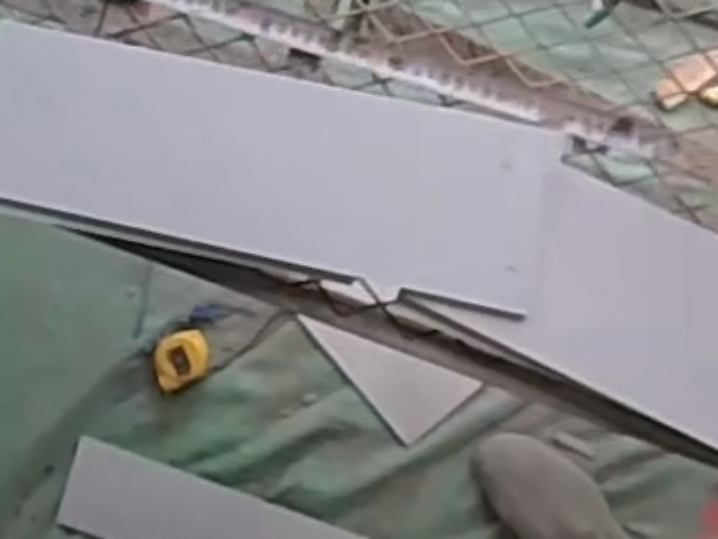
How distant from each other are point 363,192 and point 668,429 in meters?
0.26

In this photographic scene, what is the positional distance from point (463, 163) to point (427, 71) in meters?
0.07

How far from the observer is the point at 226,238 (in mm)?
865

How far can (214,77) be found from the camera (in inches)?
33.75

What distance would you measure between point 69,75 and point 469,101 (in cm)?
28.5

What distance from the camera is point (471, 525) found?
58.17 inches

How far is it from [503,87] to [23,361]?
2.991ft

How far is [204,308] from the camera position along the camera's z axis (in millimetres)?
1492

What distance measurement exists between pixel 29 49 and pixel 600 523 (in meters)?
0.92

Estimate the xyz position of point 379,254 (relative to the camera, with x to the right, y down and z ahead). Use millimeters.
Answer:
(13, -11, 856)

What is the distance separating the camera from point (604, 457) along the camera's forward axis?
1472 millimetres

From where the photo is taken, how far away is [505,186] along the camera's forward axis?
82.4 centimetres

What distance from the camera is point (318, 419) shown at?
1.49 metres

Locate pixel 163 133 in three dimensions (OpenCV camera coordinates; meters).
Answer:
(-0.140, -0.097, 0.861)

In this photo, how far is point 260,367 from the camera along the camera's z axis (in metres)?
1.50

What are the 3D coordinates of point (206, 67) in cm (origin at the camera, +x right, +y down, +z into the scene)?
(-11.0, -14.5, 85.9)

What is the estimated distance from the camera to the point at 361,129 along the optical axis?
847mm
